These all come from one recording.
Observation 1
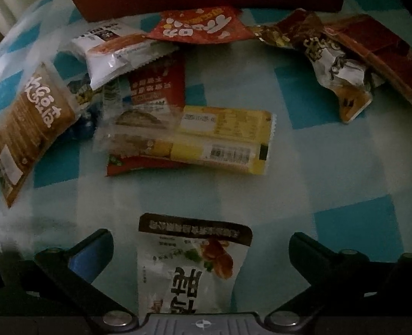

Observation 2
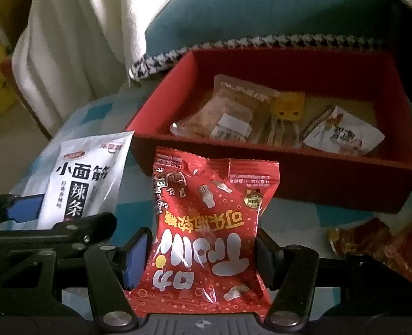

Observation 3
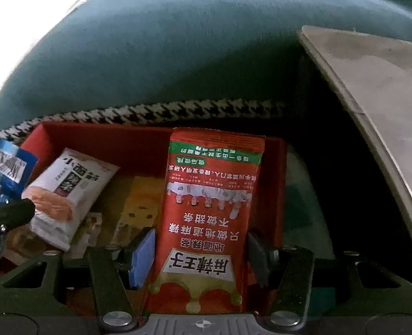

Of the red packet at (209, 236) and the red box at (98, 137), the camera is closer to the red packet.
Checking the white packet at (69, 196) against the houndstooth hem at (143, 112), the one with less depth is the white packet.
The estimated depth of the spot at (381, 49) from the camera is 21.8 cm.
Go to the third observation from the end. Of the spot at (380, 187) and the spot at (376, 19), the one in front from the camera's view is the spot at (380, 187).
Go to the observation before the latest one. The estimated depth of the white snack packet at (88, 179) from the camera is 19.8 cm.
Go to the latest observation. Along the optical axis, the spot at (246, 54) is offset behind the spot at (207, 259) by 13.7 cm.
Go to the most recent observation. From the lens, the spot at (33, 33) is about 29.8 cm away.
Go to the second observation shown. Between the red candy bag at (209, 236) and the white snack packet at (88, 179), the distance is 11.3 cm.
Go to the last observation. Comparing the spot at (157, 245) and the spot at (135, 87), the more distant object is the spot at (135, 87).
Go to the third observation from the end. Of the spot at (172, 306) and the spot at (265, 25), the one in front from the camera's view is the spot at (172, 306).
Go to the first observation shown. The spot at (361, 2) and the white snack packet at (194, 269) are 28.4 cm apart.
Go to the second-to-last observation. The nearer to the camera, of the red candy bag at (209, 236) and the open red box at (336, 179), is the red candy bag.
